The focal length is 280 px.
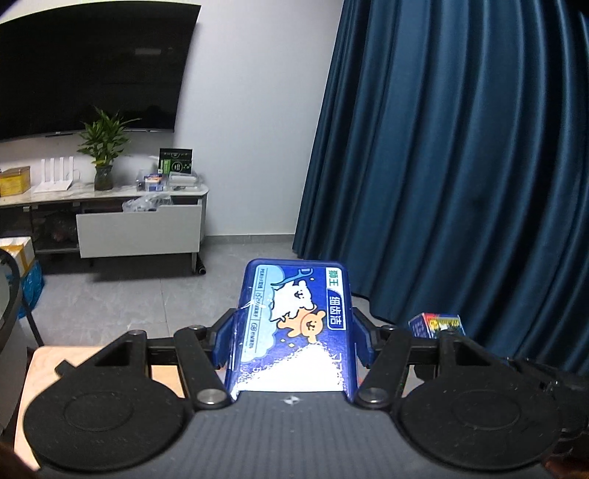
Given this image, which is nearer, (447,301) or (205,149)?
(447,301)

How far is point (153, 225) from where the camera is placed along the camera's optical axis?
1.139 m

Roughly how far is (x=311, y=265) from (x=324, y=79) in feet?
6.308

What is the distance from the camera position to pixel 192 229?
4.091 ft

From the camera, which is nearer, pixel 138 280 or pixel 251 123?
pixel 138 280

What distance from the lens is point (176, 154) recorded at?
54.80 inches

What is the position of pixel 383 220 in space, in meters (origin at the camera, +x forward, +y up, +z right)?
(1.374, 0.165, 0.462)

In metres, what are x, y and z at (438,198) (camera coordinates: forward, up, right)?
(1.050, 0.233, 0.621)

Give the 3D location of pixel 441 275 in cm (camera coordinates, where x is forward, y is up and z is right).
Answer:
(104.5, -9.7, 62.3)

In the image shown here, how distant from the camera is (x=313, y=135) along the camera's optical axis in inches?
71.00

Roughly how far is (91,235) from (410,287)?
4.930 ft

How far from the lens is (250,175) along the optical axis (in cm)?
176.3

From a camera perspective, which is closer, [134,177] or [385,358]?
[385,358]

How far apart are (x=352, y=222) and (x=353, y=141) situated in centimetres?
46.3

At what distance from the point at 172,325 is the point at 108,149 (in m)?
0.880

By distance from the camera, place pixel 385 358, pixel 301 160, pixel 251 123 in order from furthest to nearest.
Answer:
pixel 301 160, pixel 251 123, pixel 385 358

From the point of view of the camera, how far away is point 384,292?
1.329 m

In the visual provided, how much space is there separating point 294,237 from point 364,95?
1.179m

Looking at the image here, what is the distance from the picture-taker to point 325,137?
1633 mm

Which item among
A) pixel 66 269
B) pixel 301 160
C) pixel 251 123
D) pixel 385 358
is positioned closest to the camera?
pixel 385 358

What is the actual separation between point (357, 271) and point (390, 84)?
1047mm

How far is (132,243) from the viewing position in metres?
1.120

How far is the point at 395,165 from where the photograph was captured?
1265mm
